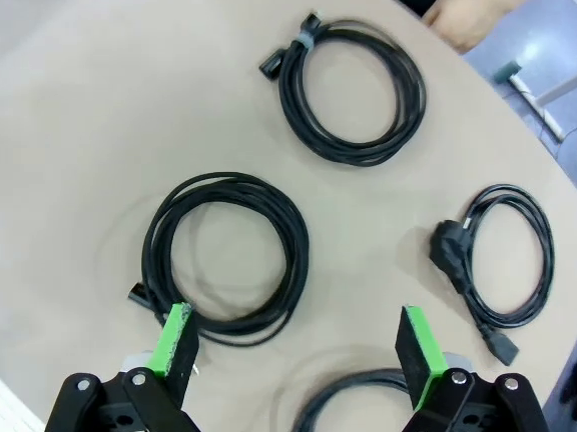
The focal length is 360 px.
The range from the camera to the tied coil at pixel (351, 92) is 13 inches.
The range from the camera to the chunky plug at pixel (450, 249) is 12 inches.
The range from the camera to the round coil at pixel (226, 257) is 12 inches.
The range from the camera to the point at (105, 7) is 12 inches.
